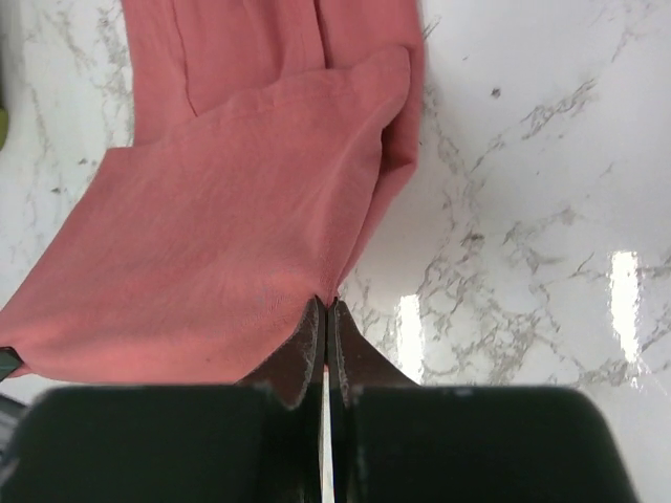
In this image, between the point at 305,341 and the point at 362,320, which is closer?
the point at 305,341

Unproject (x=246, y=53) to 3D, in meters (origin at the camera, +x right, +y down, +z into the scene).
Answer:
(-0.063, -0.145, 0.298)

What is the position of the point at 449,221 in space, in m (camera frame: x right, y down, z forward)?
(0.069, -0.018, 0.243)

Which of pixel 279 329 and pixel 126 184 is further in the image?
pixel 126 184

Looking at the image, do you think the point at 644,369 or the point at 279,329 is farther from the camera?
the point at 644,369

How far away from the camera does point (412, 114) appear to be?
0.24m

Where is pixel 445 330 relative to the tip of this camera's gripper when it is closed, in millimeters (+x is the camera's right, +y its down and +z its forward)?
(70, 27, 102)

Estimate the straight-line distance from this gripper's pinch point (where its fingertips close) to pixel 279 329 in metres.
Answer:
0.02

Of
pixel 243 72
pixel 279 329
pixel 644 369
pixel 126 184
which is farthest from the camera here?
pixel 126 184

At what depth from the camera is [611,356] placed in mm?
207

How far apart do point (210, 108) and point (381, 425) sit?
1.092 ft

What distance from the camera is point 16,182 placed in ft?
1.68

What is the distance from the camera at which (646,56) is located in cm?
19.0

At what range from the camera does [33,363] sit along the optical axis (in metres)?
0.25

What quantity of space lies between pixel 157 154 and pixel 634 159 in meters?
0.33

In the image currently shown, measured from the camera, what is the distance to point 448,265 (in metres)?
0.25

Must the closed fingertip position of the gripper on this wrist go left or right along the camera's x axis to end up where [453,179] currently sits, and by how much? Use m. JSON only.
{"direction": "right", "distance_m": 0.072}

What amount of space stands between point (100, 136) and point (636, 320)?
0.47 m

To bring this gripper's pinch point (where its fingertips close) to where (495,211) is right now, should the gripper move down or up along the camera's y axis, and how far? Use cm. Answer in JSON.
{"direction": "up", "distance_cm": 4.4}

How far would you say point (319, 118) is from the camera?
273 mm

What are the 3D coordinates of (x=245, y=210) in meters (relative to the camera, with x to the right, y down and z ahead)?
(-0.062, -0.030, 0.290)

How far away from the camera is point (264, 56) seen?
0.950ft

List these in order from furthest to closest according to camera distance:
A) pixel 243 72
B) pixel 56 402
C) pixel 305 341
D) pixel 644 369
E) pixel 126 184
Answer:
pixel 126 184 → pixel 243 72 → pixel 644 369 → pixel 305 341 → pixel 56 402

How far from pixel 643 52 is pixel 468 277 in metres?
0.14

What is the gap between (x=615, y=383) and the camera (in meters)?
0.21

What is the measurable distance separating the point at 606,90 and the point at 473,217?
8.8 cm

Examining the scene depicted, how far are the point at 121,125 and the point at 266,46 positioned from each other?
193 mm
